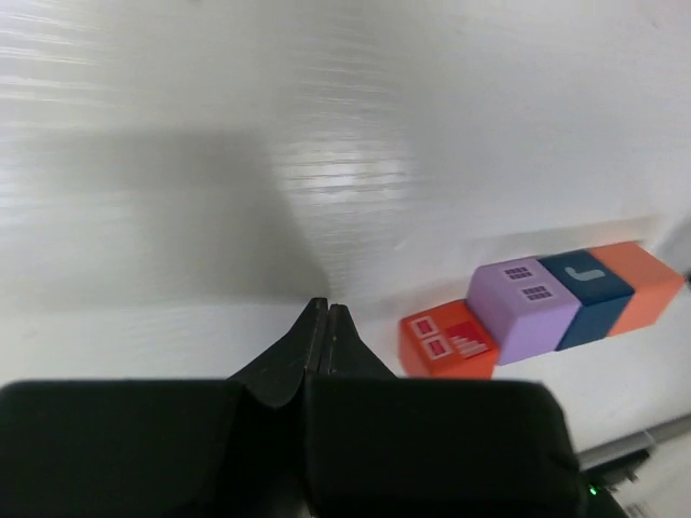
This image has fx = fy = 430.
need width of the purple block at (524, 307)
Answer in cm. Round it. Just the number.
Answer:
3
The dark blue block at (600, 290) and the red-orange block at (445, 342): distance? Answer in cm. Round it. Just the number.
Answer:
7
How far is the purple block at (524, 307) from the light orange block at (655, 283)? Answer in cm. Round it. Just the number.
Answer:
7
